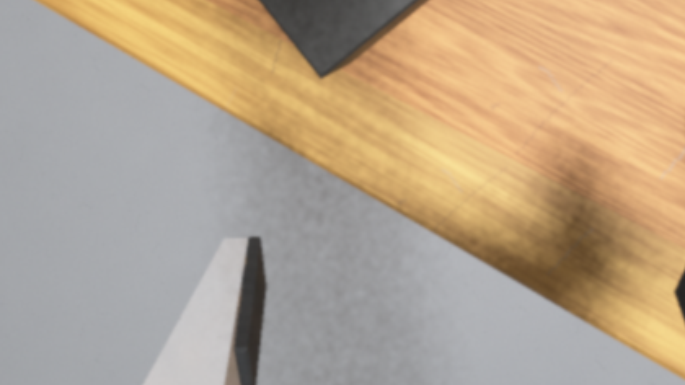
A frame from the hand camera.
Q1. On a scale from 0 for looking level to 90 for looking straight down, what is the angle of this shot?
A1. 73 deg

